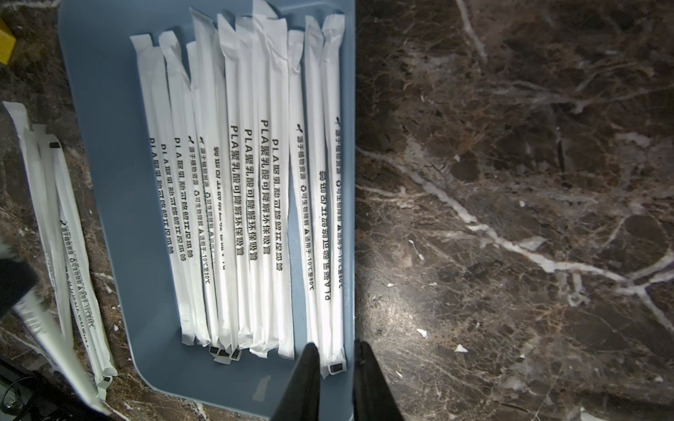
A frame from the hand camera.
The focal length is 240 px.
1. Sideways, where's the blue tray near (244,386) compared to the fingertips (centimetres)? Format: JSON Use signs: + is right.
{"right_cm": -7.4}
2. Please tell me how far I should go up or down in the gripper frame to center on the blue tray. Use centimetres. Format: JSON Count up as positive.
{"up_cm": -11.5}
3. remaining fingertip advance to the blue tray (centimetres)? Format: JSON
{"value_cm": 5.1}
